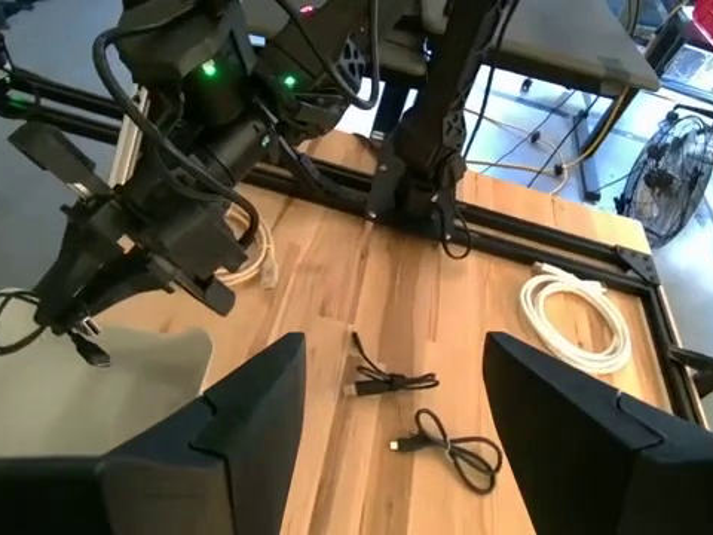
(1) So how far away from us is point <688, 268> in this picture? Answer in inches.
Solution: about 91.5 inches
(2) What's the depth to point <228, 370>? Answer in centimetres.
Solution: about 49.9 centimetres
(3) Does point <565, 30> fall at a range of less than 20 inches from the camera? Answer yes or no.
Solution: no
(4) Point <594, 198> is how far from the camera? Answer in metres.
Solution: about 2.366 metres
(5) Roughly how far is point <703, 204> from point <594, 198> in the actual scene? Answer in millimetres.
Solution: about 911 millimetres
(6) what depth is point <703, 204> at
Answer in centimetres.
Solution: about 275.1 centimetres
